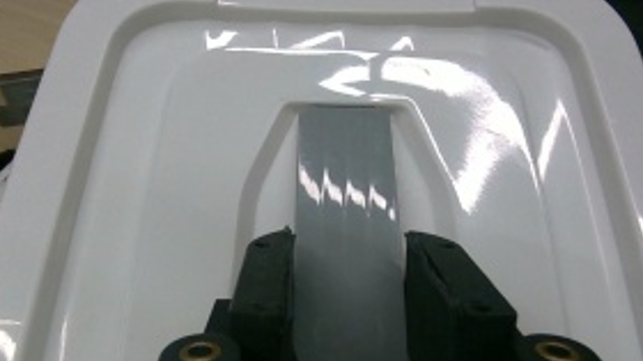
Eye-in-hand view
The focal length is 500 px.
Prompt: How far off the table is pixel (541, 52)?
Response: It's 7.3 inches up.

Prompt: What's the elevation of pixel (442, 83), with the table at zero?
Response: Its height is 7.2 inches.

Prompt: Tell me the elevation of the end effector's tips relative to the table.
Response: I'd estimate 7.7 inches.

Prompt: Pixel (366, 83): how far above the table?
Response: It's 7.3 inches up.

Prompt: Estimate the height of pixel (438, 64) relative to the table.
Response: It's 7.3 inches up.

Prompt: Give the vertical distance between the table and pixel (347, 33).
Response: It's 7.5 inches up.

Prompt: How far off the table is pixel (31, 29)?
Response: Its height is 0.0 inches.

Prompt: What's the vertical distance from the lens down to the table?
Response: It's 11.5 inches up.

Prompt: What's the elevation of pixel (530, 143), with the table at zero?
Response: Its height is 7.0 inches.

